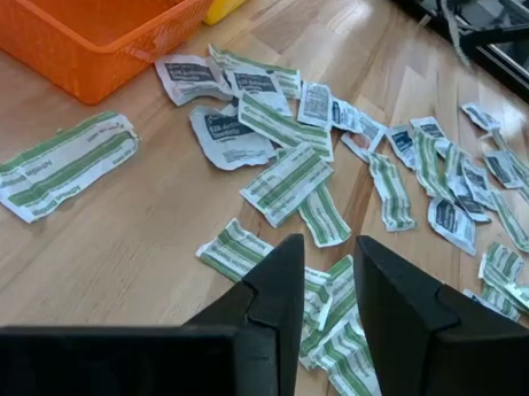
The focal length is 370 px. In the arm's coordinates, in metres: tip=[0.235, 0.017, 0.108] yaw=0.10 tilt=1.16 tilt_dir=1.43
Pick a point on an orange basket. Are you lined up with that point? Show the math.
Orange basket: at (41, 12)
Going straight down, the gripper lands at: (206, 367)
Gap right in the picture ≈ -0.129 m
Gap up in the picture ≈ 0.129 m
Picture right, in the arm's axes = (cos(yaw), sin(yaw)) = (cos(0.10), sin(0.10)) = (0.995, 0.100)
Picture up, in the arm's axes = (-sin(yaw), cos(yaw)) = (-0.100, 0.995)
Move = gap right * picture right + gap up * picture up = -0.129 * (0.995, 0.100) + 0.129 * (-0.100, 0.995) = (-0.141, 0.115) m
New position = tip + move = (0.235, 0.017) + (-0.141, 0.115) = (0.094, 0.132) m
Length of the move = sqrt((-0.141)^2 + 0.115^2) = 0.182 m
Lined up (within 0.02 m)? 0.182 >= 0.02, so no
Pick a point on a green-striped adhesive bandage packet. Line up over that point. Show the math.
Green-striped adhesive bandage packet: at (31, 183)
Going straight down, the gripper lands at: (206, 367)
Gap right in the picture ≈ -0.108 m
Gap up in the picture ≈ 0.073 m
Picture right, in the arm's axes = (cos(yaw), sin(yaw)) = (cos(0.10), sin(0.10)) = (0.995, 0.100)
Picture up, in the arm's axes = (-sin(yaw), cos(yaw)) = (-0.100, 0.995)
Move = gap right * picture right + gap up * picture up = -0.108 * (0.995, 0.100) + 0.073 * (-0.100, 0.995) = (-0.115, 0.062) m
New position = tip + move = (0.235, 0.017) + (-0.115, 0.062) = (0.120, 0.079) m
Length of the move = sqrt((-0.115)^2 + 0.062^2) = 0.131 m
Lined up before moving (within 0.02 m)? 0.131 >= 0.02, so no
